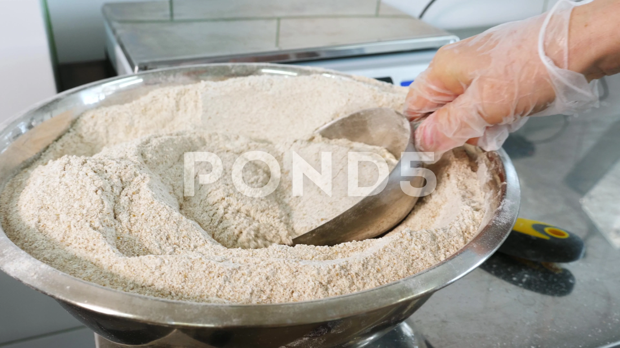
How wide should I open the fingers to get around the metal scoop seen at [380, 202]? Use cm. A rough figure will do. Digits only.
11
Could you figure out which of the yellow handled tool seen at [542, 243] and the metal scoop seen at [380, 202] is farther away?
yellow handled tool
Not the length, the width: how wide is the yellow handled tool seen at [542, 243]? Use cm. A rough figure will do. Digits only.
4
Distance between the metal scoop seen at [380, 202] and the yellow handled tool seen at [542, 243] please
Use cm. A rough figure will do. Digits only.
19
